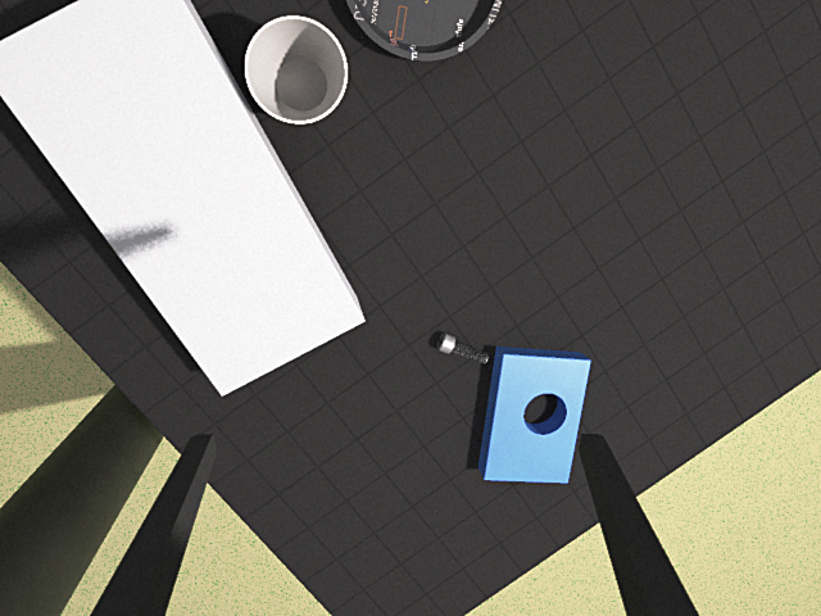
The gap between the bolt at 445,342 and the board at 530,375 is 7 millimetres.
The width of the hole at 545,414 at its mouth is 31 millimetres.
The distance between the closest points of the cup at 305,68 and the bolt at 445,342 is 158 millimetres.
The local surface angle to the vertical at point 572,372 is 90°.
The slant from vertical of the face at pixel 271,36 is 5°.
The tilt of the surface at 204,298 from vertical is 81°.
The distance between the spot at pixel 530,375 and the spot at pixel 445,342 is 62 millimetres.
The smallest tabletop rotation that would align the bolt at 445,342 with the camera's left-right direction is 24°.
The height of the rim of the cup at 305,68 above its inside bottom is 62 millimetres.
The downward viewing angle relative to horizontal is 74°.
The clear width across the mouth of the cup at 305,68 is 47 millimetres.
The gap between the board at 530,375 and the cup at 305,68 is 187 millimetres.
